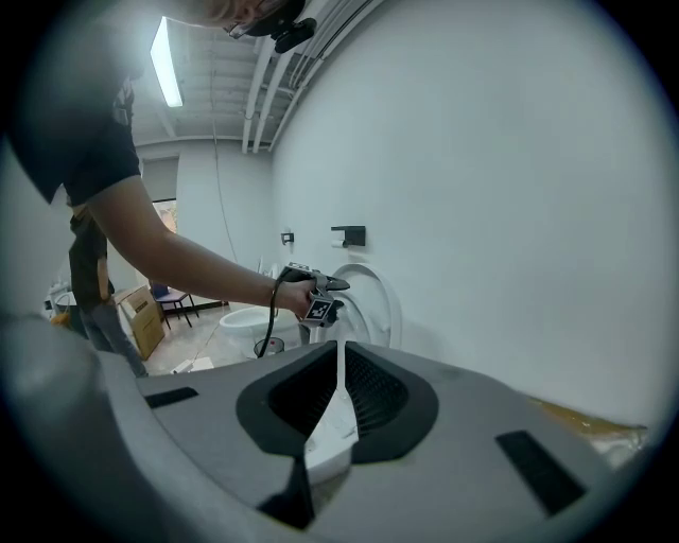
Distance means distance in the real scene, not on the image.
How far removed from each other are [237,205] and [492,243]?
3.01 meters

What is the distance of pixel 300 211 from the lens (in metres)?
1.46

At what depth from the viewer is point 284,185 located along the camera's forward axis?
5.942 feet

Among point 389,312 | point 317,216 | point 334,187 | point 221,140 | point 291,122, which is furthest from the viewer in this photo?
point 221,140

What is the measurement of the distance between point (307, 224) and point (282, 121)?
1583mm

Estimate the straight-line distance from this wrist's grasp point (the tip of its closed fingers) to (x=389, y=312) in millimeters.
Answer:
369

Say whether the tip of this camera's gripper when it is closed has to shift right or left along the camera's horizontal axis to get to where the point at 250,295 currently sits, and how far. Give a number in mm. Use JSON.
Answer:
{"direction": "left", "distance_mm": 171}

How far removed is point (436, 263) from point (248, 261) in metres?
2.72

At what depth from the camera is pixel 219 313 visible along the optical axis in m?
2.06

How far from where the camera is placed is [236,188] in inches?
87.10

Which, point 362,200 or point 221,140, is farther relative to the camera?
point 221,140

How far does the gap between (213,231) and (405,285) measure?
110.91 inches

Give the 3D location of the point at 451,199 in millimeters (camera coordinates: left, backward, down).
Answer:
(-336, -430, -206)

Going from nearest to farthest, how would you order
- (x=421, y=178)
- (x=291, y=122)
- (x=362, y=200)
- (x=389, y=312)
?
(x=389, y=312), (x=421, y=178), (x=362, y=200), (x=291, y=122)

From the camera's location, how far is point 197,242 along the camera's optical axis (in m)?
2.01

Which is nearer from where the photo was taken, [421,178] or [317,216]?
[421,178]

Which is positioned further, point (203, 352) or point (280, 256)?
point (280, 256)

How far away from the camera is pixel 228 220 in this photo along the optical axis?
2.23 meters

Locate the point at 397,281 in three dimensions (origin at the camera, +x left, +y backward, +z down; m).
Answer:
(-0.223, -0.651, 0.066)

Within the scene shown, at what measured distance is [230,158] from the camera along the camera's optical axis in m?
2.08

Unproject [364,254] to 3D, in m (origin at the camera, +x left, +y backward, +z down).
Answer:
(-0.104, -0.802, -0.059)

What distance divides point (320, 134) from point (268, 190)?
185.7cm

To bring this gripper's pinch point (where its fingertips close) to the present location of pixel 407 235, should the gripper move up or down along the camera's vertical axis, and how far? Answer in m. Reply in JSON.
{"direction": "up", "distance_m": 0.166}

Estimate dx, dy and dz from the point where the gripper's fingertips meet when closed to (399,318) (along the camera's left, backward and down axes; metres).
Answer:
(-0.158, -0.306, 0.090)

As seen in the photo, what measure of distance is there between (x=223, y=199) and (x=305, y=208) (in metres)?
1.85

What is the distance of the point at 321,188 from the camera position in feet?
3.54

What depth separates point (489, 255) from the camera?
361 millimetres
